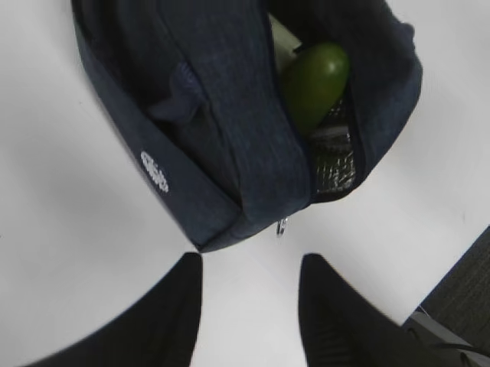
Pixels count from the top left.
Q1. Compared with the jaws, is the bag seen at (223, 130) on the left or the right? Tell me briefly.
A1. Left, judging by the image.

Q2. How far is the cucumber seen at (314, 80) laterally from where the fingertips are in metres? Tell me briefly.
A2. Best guess: 0.034 meters to the right.

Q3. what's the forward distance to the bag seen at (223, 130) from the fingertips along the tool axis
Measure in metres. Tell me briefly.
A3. About 0.048 meters along the axis.

